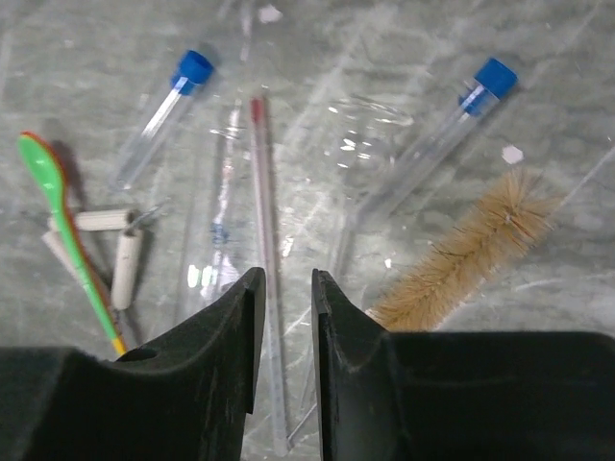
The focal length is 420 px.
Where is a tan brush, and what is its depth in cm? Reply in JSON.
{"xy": [502, 228], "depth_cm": 17.1}
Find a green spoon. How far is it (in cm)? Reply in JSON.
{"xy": [40, 160], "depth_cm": 21.3}
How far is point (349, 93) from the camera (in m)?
0.171
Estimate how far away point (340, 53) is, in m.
0.167
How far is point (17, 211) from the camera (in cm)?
25.0
